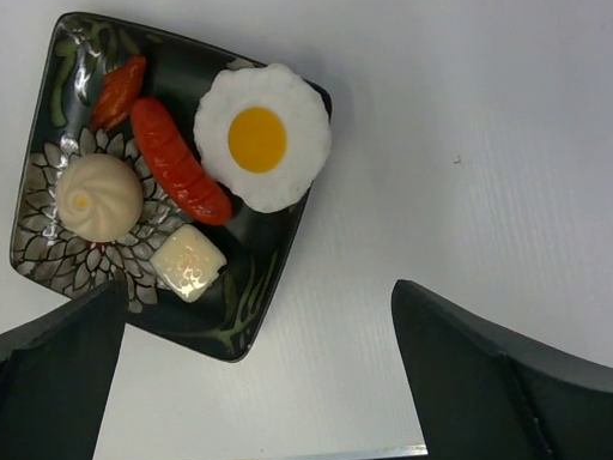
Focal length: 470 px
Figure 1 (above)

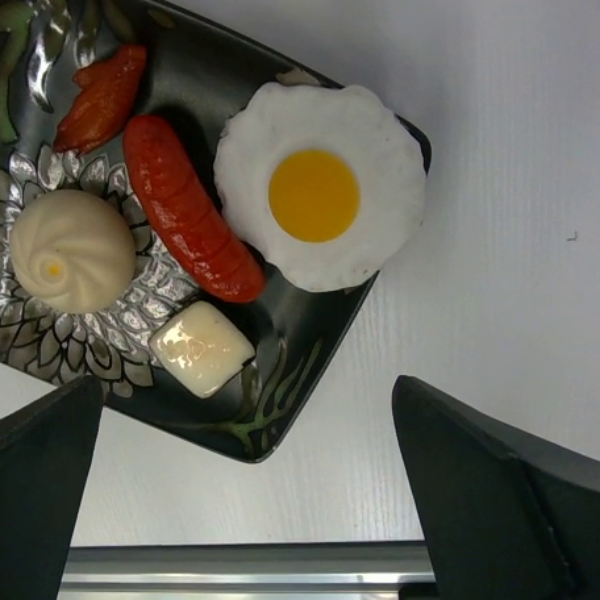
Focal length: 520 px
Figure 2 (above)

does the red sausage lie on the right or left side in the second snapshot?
left
